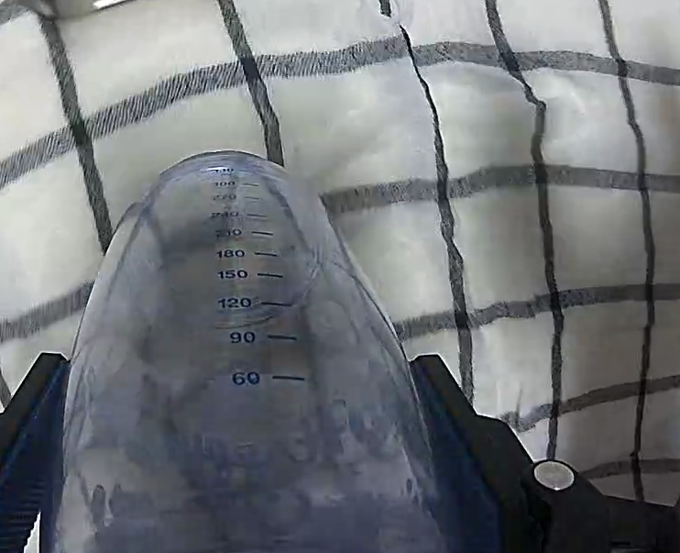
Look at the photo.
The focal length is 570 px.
> Let me know whether pixel (510, 72) is farther from the camera than 20 inches. Answer yes or no.
No
> Need to know if pixel (151, 345) is further from the camera than pixel (37, 320). Answer yes or no.
No
> Pixel (335, 64) or pixel (186, 522), farther from camera?
Pixel (335, 64)
> distance camera pixel (491, 401)
Measure in inches. Roughly is fine.
9 inches
> Pixel (335, 64) and pixel (510, 72): distance (inches)? Roughly is fine.
3 inches
